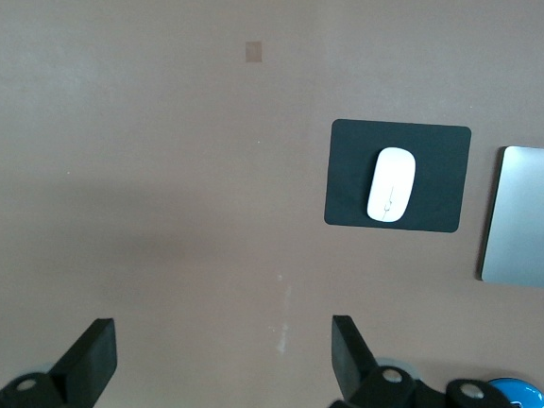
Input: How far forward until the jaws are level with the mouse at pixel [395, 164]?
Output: about 378 mm
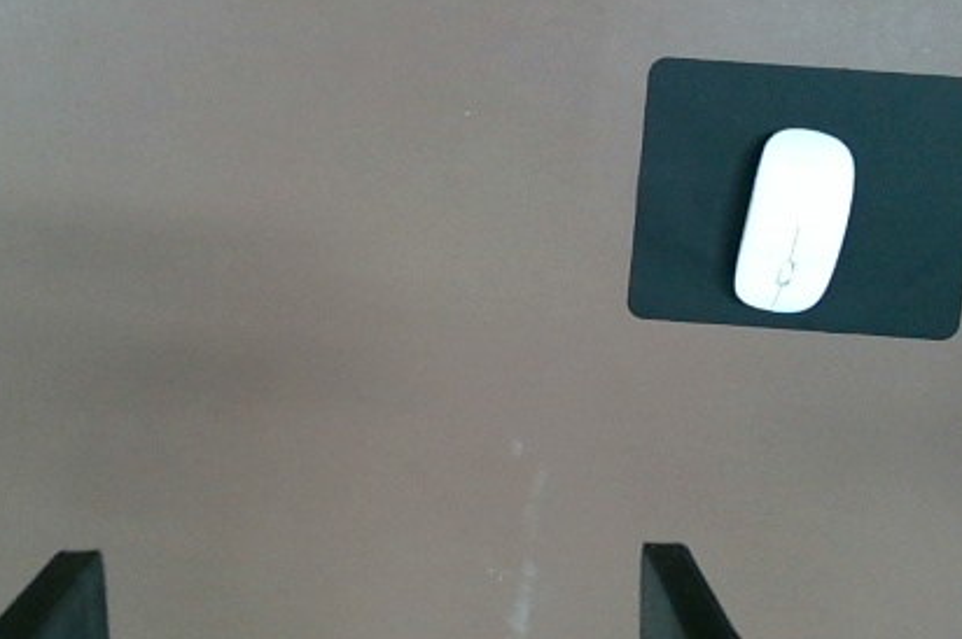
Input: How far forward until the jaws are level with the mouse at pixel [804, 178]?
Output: about 378 mm
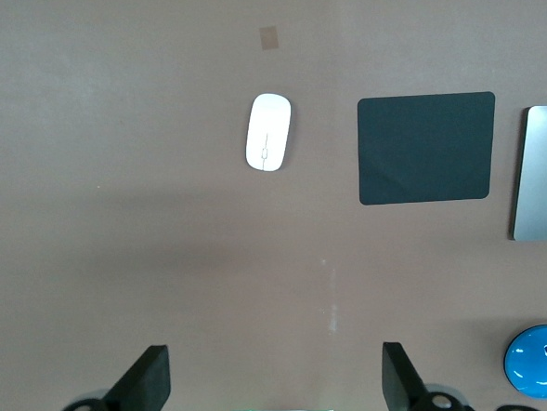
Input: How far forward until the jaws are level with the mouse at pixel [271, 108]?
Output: about 378 mm
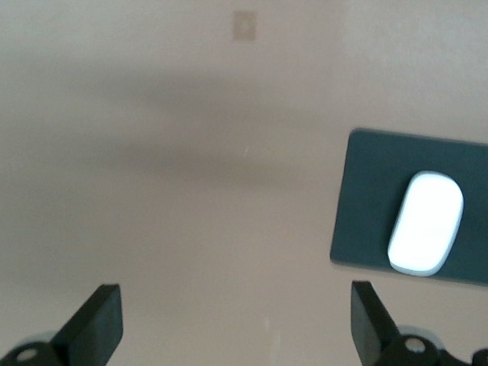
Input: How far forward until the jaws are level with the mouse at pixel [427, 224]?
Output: about 242 mm
